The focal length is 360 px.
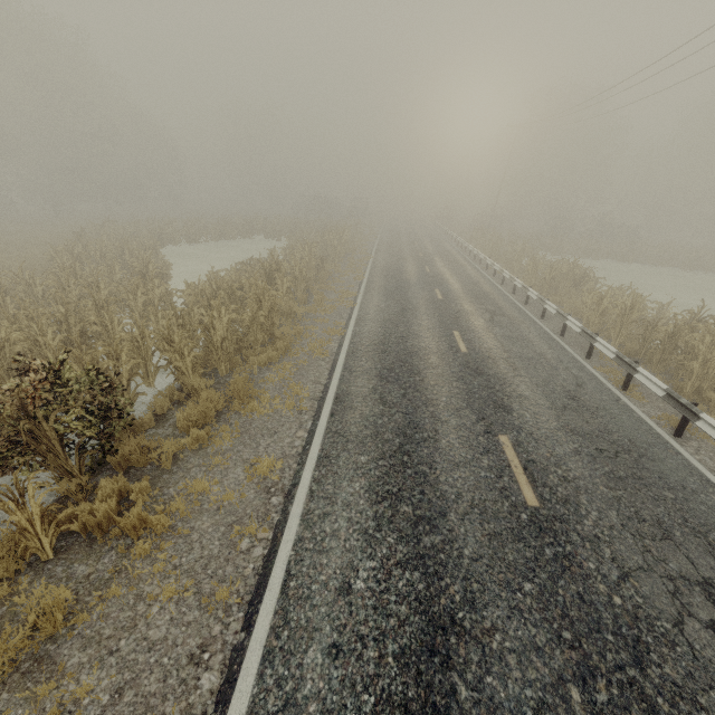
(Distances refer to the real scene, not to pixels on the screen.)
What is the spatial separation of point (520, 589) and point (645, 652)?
1255 millimetres

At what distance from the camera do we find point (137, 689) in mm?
3557

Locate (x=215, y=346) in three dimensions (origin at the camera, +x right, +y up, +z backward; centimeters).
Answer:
(-360, 27, -904)

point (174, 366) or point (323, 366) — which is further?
point (323, 366)

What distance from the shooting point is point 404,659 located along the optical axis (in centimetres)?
368

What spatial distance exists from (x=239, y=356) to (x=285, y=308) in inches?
142

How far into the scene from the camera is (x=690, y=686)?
356 cm

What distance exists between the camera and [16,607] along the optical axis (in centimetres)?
419

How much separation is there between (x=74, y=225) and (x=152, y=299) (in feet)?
96.8

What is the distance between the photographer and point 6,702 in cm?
343

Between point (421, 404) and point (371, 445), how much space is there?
1839 mm

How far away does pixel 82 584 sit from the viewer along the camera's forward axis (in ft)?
14.6

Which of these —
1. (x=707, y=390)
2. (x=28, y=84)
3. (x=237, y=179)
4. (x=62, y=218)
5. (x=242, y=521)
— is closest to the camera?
(x=242, y=521)

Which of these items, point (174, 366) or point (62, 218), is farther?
point (62, 218)

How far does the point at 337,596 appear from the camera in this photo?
14.0 ft

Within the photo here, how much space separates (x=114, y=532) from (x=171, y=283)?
17327 millimetres

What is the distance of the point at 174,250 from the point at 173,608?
98.3ft

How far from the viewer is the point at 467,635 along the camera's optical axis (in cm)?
389

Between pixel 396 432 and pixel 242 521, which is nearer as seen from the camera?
pixel 242 521

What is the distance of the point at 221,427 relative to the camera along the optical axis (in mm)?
7258

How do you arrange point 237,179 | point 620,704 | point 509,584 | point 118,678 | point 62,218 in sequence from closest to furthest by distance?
point 620,704 → point 118,678 → point 509,584 → point 62,218 → point 237,179
